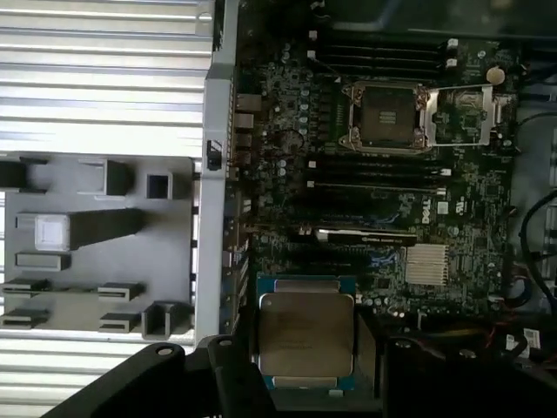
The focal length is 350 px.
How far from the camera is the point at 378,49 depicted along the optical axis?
371 mm

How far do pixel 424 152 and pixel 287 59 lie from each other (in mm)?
180

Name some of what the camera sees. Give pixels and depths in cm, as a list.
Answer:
- cpu (306, 338): 15.5 cm
- green motherboard (391, 209): 38.0 cm

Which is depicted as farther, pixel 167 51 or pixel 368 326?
pixel 167 51

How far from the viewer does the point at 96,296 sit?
40.0 centimetres

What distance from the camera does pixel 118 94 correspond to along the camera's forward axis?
39.6cm

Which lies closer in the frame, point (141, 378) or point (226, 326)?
point (141, 378)

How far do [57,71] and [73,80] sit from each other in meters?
0.021

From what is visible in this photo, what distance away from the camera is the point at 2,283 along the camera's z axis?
38.0 cm

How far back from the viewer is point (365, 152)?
14.79 inches

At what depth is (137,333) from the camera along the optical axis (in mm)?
398

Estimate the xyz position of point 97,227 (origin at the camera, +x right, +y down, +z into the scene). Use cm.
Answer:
(-16.1, 1.3, 30.4)

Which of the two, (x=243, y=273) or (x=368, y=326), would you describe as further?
(x=243, y=273)

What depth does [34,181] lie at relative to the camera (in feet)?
1.297

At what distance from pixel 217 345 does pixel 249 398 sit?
3.3cm

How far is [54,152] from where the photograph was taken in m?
0.396

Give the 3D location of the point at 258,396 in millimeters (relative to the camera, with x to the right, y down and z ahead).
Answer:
(-5, 44, 82)

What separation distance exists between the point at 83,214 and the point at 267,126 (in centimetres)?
20.0
